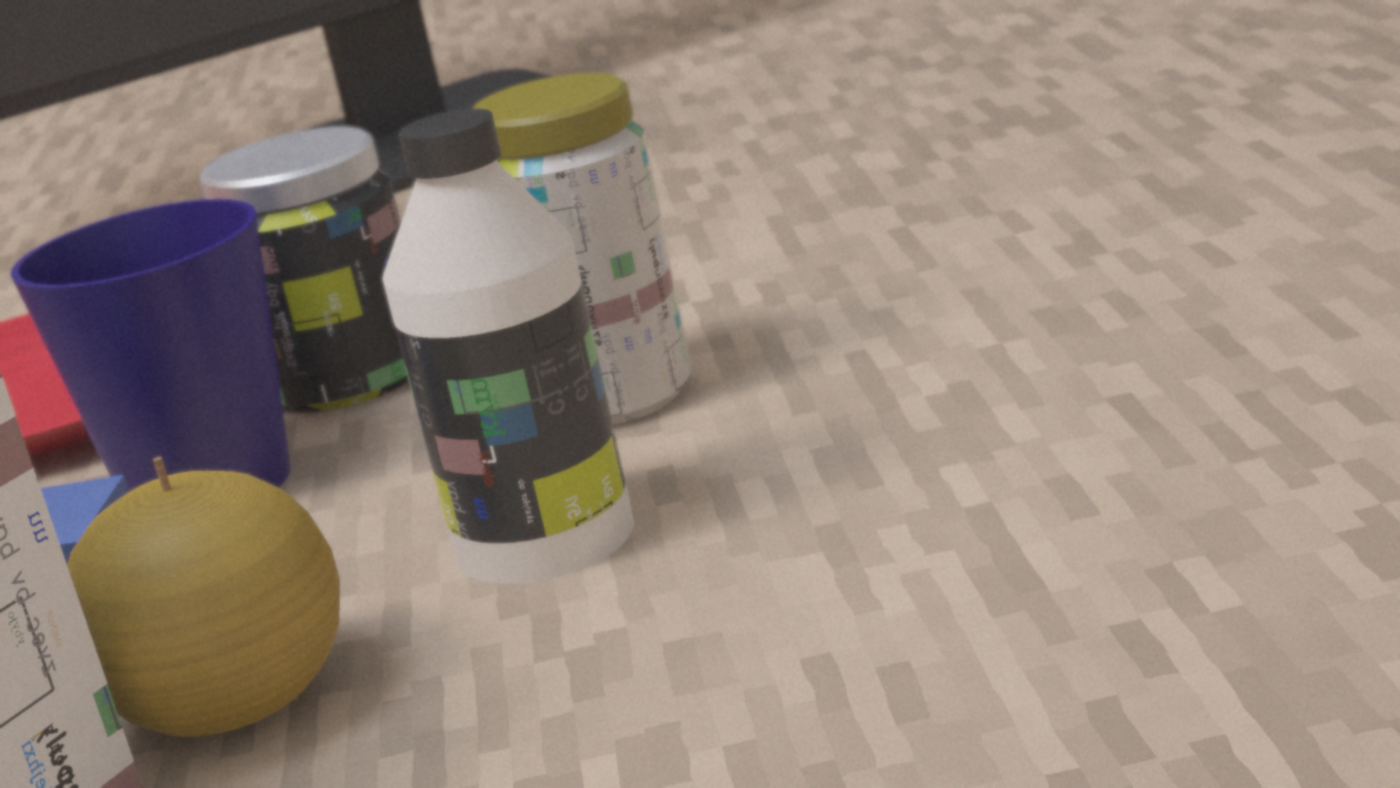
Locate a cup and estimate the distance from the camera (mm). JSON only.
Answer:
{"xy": [164, 338], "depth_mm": 727}

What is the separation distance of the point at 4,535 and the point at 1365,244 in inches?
20.77

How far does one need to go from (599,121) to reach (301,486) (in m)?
0.181

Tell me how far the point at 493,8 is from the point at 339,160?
782 mm

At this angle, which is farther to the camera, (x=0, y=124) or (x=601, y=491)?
(x=0, y=124)

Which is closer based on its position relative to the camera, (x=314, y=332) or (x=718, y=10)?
(x=314, y=332)

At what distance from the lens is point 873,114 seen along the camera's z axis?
43.48 inches

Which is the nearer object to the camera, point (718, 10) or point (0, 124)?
point (718, 10)

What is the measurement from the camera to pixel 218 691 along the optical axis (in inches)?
22.89

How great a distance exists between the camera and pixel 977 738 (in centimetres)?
53.9

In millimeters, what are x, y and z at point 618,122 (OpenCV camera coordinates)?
(-30, -98, 742)

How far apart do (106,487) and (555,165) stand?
0.192 meters

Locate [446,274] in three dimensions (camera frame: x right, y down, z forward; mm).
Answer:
(-78, -37, 632)

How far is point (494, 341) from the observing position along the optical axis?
63.7cm

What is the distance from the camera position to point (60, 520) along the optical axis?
66.2 cm

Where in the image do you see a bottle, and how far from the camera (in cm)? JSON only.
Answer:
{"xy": [502, 362], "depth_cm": 63.9}

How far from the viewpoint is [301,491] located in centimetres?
77.4

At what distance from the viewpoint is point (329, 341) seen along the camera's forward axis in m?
0.829

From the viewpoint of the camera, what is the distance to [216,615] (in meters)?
0.575
